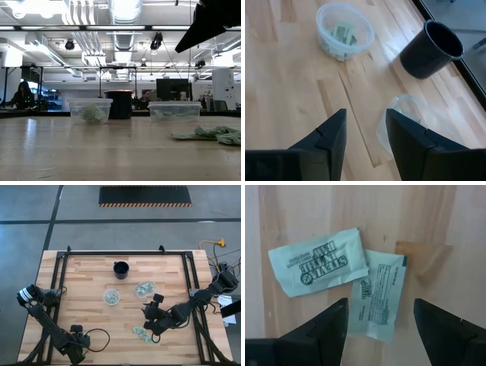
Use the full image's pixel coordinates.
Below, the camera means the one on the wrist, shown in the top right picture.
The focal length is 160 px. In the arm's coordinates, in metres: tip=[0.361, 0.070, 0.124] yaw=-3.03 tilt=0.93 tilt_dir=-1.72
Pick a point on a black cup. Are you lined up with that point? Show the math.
Black cup: at (431, 49)
Spot straight below the gripper: (329, 152)
Offset right in the picture ≈ 0.163 m
Offset up in the picture ≈ 0.180 m
Picture right, in the arm's axes = (cos(yaw), sin(yaw)) = (cos(-3.03), sin(-3.03)) = (-0.994, -0.111)
Picture up, in the arm's axes = (-sin(yaw), cos(yaw)) = (0.111, -0.994)
Move = offset right * picture right + offset up * picture up = 0.163 * (-0.994, -0.111) + 0.180 * (0.111, -0.994) = (-0.142, -0.197) m
Target = tip + move = (0.361, 0.070) + (-0.142, -0.197) = (0.219, -0.127) m
Length of the move = sqrt((-0.142)^2 + (-0.197)^2) = 0.243 m
Lined up (within 0.02 m)? 0.243 >= 0.02, so no
